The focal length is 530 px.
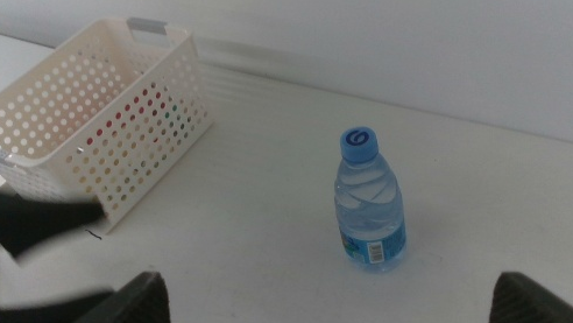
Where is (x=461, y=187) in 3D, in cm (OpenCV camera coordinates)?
(20.0, 2.9, 59.9)

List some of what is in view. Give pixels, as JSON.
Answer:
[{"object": "dustbin", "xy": [80, 113]}]

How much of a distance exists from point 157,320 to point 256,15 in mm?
687

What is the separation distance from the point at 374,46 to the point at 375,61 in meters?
0.024

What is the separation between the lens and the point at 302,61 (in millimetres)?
767

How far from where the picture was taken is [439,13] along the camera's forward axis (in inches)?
23.41

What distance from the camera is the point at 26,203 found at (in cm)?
33.5

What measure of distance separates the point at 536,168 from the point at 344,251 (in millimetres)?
242

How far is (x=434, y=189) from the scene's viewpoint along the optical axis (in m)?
0.603

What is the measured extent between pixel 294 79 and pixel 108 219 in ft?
1.123

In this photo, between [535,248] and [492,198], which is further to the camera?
[492,198]

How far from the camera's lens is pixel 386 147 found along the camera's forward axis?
2.196 feet

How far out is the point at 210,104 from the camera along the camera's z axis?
757 mm

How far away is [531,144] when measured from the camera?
62.8 cm

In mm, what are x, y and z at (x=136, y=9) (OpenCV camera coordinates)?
(-252, -255, 899)

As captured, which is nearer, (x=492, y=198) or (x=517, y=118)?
(x=492, y=198)

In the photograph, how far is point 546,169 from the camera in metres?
0.595

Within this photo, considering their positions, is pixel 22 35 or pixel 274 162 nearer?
pixel 274 162
